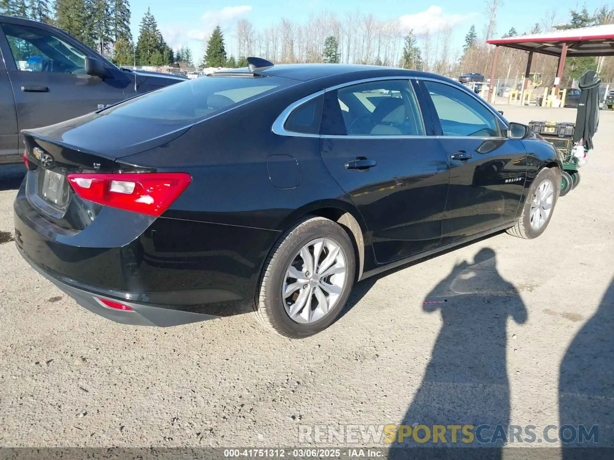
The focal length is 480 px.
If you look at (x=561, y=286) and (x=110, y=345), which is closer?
(x=110, y=345)

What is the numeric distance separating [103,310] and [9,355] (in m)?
0.78

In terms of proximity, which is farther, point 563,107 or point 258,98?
point 563,107

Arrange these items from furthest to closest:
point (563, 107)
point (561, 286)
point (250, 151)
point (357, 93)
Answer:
point (563, 107) > point (561, 286) > point (357, 93) > point (250, 151)

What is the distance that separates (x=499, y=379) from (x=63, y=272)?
2410 mm

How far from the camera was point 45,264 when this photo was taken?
8.50 ft

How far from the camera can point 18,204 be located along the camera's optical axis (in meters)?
2.96

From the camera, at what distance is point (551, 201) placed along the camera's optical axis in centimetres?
520

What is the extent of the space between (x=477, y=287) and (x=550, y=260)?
1.14m

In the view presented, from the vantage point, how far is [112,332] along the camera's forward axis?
3.05m

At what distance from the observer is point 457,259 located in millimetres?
4441

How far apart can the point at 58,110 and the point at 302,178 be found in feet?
13.4

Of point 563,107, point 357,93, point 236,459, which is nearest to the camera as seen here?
point 236,459

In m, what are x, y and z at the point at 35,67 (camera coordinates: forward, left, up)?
(5.48, 3.07, 1.84)

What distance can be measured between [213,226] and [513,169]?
10.2ft

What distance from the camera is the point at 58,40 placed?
223 inches

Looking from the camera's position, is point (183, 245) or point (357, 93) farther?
point (357, 93)

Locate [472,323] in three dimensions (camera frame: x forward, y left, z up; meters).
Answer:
(3.29, -1.13, -0.64)

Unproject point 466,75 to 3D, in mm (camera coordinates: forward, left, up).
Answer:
(49031, -16119, 15634)

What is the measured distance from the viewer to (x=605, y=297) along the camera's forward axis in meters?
3.77

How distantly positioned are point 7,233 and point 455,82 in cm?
431

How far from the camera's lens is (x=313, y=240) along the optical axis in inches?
112

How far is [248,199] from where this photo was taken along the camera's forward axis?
2.52m
